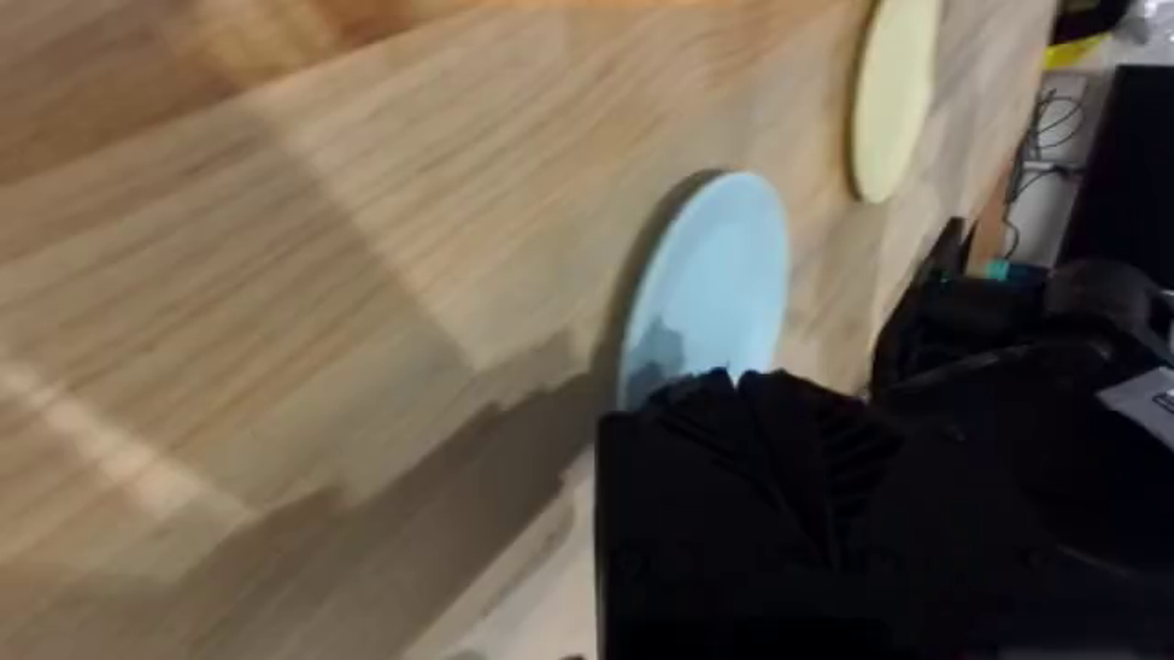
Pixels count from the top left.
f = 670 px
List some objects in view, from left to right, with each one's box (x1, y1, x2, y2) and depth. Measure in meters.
1. light blue round coaster: [618, 172, 791, 411], 0.228 m
2. pale yellow round coaster: [851, 0, 941, 204], 0.339 m

